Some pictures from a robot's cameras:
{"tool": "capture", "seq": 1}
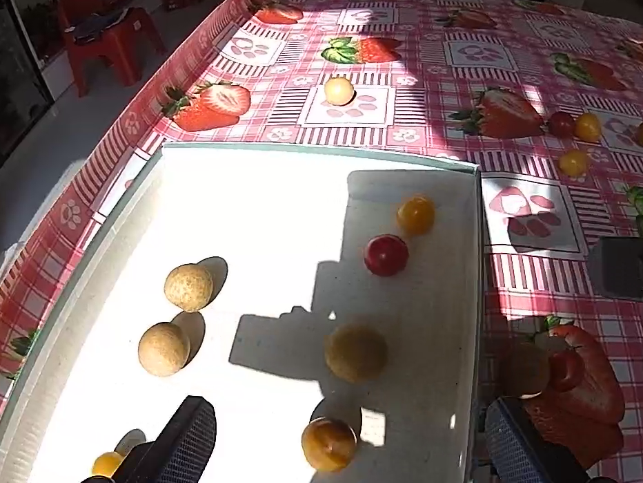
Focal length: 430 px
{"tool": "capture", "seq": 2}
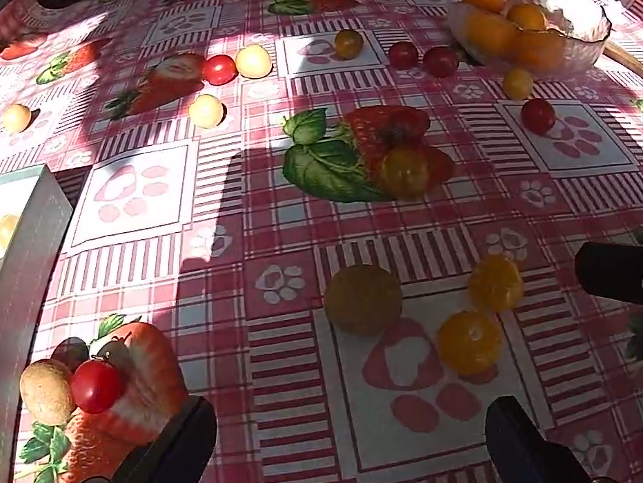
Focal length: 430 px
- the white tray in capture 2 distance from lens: 15.5 cm
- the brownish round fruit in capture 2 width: 2.6 cm
